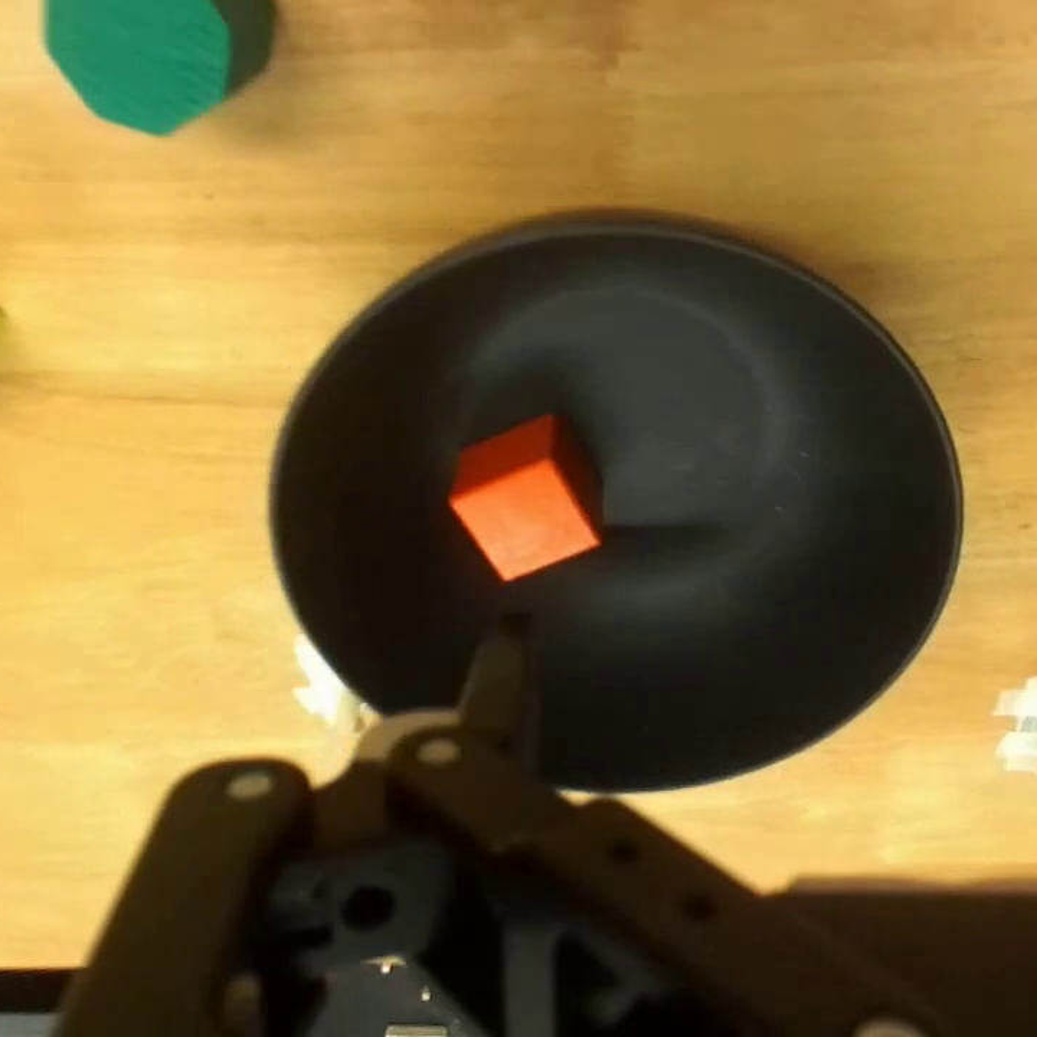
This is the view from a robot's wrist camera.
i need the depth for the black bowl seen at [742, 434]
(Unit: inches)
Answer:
12.2 in
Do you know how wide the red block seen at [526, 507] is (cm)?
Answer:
3.1 cm
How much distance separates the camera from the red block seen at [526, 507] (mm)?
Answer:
283 mm
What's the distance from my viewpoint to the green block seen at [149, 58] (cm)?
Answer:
22.1 cm
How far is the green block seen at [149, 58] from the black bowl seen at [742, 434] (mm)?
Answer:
177 mm
